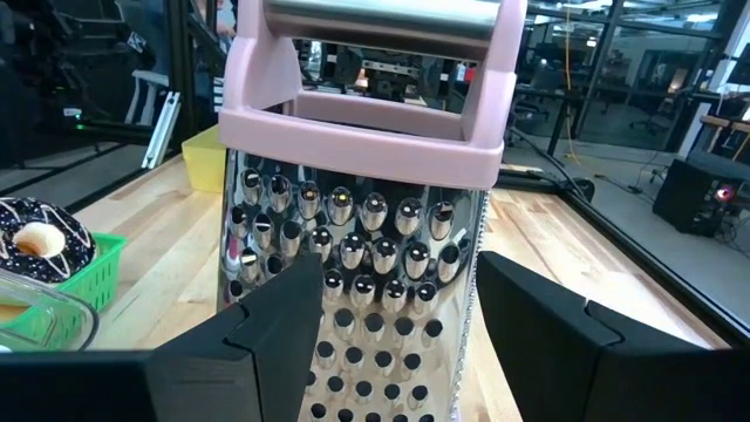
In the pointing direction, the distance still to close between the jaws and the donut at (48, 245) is 15 centimeters.
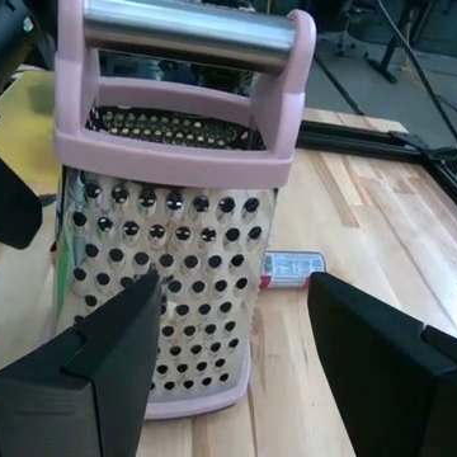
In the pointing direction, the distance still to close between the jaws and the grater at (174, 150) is 8 centimeters.
